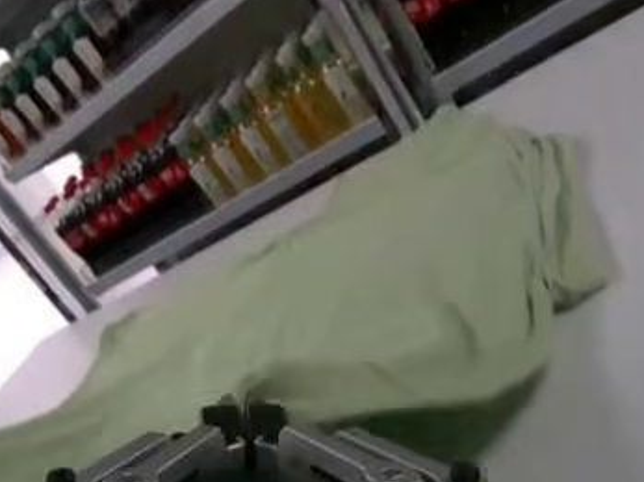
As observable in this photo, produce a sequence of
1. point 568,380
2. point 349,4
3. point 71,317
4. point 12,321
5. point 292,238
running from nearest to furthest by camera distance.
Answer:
point 568,380 < point 292,238 < point 349,4 < point 71,317 < point 12,321

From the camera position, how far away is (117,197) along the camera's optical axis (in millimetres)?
1423

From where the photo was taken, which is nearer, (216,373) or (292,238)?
(216,373)

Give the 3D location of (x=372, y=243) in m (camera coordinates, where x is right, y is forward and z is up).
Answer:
(0.043, 0.576, -0.003)

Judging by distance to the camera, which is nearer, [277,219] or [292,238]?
[292,238]

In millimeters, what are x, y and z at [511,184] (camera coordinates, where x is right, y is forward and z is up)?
(146, 515, 43)

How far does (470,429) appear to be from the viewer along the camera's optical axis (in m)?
0.332

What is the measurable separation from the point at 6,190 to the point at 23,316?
0.673 meters

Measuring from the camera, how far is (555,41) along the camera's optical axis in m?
1.288

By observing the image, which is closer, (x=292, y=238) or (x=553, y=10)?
(x=292, y=238)

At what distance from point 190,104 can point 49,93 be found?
1.151 ft

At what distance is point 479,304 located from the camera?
0.411 m

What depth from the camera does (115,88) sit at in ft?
4.234

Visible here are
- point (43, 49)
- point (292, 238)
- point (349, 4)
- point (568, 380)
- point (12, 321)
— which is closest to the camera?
point (568, 380)

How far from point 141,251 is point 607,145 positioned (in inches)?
46.53

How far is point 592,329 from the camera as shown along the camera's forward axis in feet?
1.133

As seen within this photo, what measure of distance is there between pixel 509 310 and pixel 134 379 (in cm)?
39.0

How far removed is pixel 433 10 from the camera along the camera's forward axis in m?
1.130

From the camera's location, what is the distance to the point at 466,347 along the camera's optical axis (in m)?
0.381

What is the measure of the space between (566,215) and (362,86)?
2.564ft

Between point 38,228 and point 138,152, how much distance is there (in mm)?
1166

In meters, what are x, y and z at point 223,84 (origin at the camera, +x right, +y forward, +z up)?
(-0.232, 1.436, 0.362)

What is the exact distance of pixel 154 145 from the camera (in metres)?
1.363
